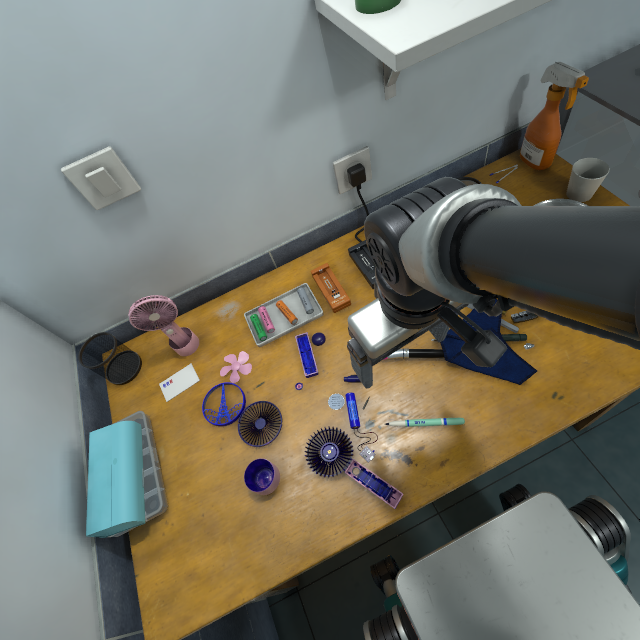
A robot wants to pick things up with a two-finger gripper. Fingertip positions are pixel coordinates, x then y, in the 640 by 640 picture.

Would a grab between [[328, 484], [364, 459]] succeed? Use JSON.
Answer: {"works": true}

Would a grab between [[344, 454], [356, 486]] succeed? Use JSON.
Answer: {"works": false, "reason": "slips"}

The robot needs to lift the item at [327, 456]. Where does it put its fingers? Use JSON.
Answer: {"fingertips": [[327, 481], [353, 436]]}

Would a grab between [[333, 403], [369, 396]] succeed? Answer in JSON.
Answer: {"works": true}

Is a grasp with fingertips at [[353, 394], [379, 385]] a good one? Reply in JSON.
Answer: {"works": false, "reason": "finger_hits_object"}

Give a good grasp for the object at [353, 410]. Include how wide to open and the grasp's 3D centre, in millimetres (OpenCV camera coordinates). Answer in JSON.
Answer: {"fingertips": [[342, 416], [365, 412]], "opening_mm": 42, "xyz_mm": [63, 177, 742]}

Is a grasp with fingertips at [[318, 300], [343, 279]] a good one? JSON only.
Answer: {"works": true}

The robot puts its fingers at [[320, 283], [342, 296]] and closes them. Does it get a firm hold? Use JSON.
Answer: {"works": false, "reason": "too_narrow"}

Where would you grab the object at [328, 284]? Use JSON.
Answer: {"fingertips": [[317, 296], [343, 283]]}

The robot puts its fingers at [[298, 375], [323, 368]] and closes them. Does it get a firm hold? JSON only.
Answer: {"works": false, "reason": "off_balance"}

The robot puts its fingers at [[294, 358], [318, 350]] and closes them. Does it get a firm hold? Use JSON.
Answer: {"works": true}

